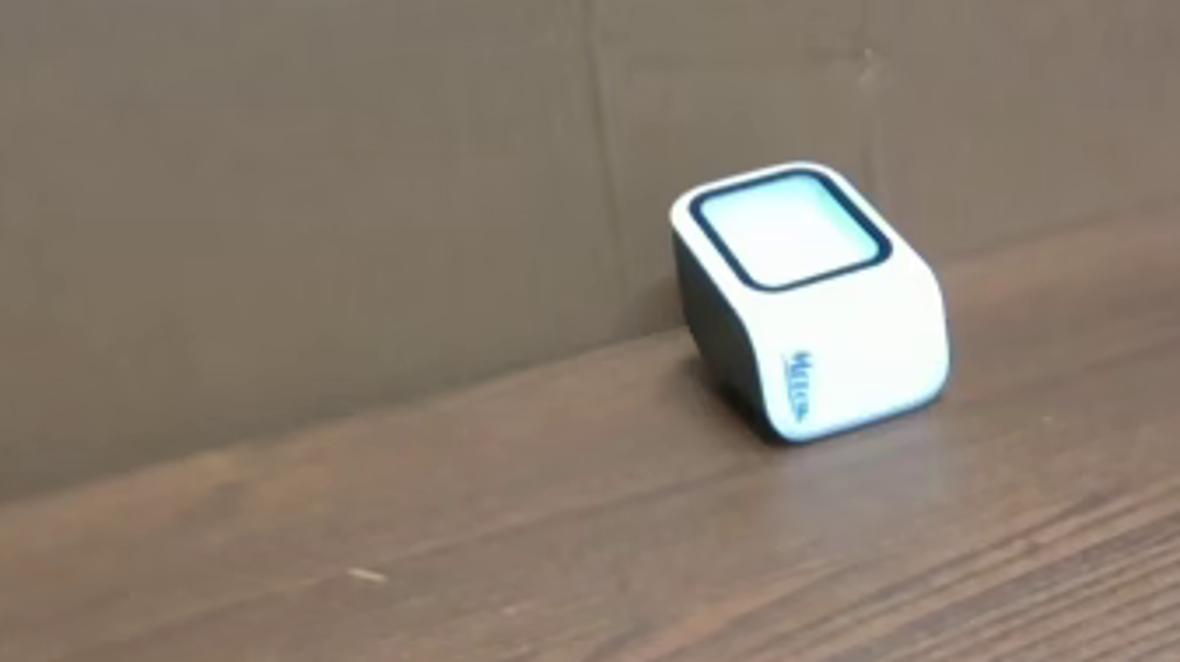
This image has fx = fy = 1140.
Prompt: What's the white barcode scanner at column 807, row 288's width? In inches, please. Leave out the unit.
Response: 4.2

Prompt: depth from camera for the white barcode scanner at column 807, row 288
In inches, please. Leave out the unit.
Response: 19.3

